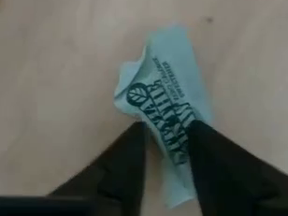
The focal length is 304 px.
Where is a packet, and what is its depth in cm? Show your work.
Position in the image: (166, 121)
Opposite edges: (144, 47), (193, 198)
Size in pixels = sqrt((193 - 144)**2 + (198 - 47)**2) = 159 px
Actual size ~ 5.2 cm
Depth = focal length * actual size / size in pixels = 304 * 5.2 / 159 = 9.9 cm
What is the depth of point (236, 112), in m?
0.104
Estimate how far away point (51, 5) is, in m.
0.105
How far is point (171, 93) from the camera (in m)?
0.098
